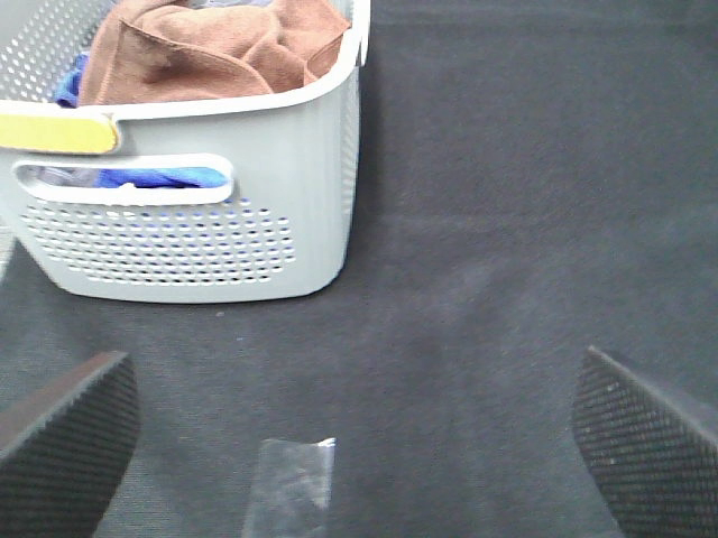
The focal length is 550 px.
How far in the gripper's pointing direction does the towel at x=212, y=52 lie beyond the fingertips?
14.1 in.
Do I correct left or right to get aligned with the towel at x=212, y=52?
Left.
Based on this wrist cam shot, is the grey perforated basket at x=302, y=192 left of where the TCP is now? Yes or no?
Yes.
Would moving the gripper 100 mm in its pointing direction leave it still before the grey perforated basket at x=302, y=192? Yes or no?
Yes.
